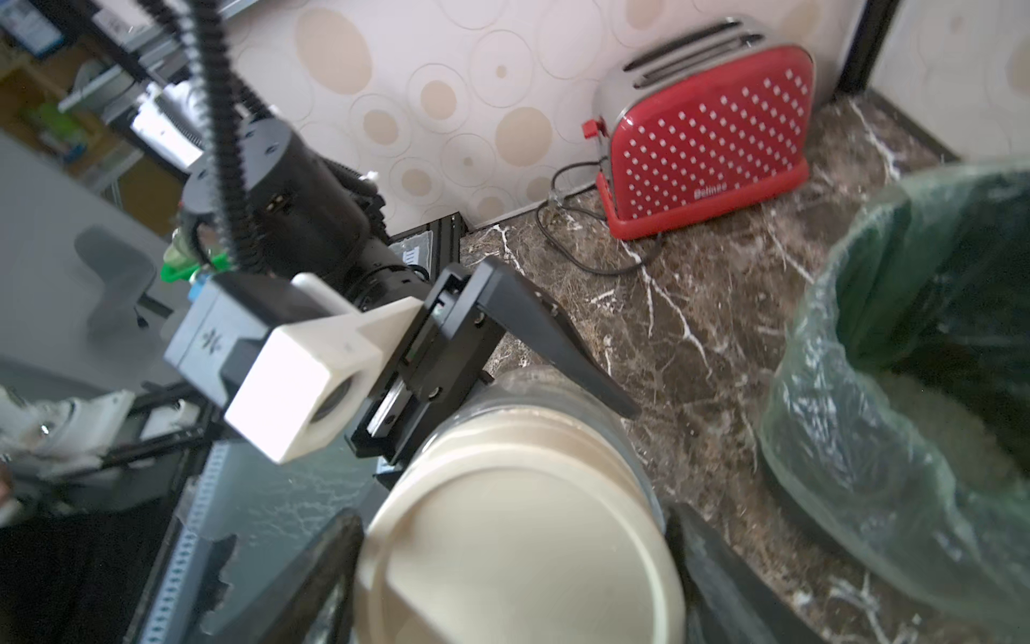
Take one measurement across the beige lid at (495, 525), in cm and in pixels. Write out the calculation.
Actual size ≈ 6.7 cm
Edges: (369, 525), (655, 525)
Size in pixels = 655 - 369 = 286 px
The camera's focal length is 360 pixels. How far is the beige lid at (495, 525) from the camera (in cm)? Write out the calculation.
Distance = focal length × actual size / size in pixels = 360 × 6.7 / 286 = 8.4 cm
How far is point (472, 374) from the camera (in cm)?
18.5
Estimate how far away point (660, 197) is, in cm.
51.8
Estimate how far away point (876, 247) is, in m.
0.222
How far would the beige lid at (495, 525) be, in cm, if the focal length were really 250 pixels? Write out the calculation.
Distance = focal length × actual size / size in pixels = 250 × 6.7 / 286 = 5.9 cm
